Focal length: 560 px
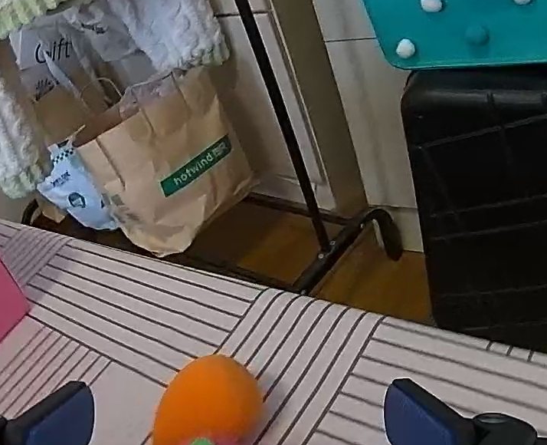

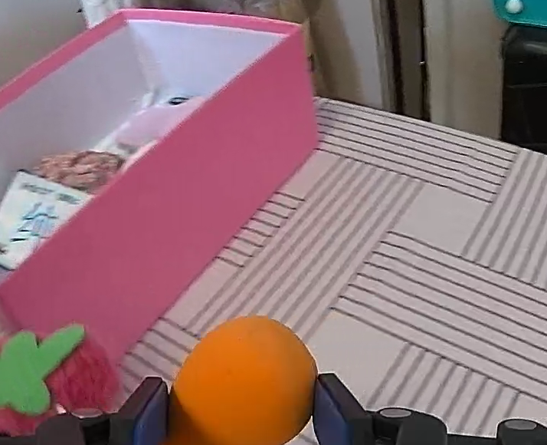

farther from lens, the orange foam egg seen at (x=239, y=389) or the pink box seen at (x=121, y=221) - the pink box
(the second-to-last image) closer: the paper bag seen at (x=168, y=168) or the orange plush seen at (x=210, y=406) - the orange plush
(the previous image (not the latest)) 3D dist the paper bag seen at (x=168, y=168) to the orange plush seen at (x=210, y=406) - 0.96 meters
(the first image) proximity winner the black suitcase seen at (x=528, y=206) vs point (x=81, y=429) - point (x=81, y=429)
